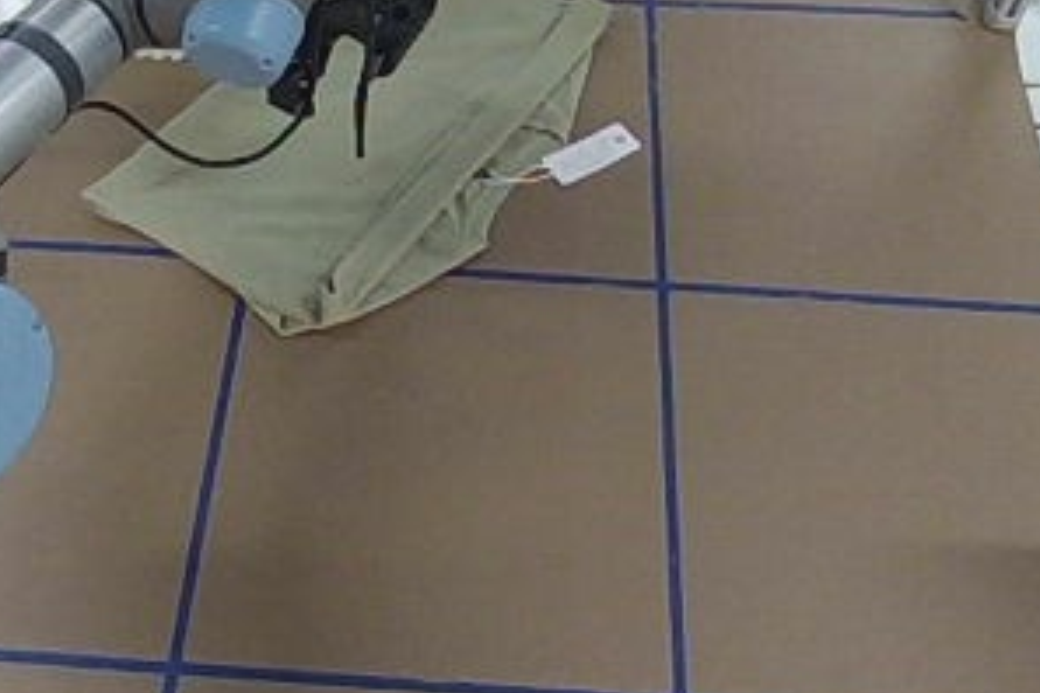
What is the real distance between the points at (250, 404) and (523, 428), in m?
0.24
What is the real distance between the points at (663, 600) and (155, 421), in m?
0.47
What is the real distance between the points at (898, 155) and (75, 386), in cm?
85.0
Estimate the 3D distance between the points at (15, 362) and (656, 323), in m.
0.69
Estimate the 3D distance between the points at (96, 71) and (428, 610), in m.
0.49
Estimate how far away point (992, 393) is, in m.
1.17
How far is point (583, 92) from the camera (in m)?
1.37
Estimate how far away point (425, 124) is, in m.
1.34
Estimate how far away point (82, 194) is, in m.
1.29
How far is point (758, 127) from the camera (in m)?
1.35
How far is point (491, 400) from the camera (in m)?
1.16
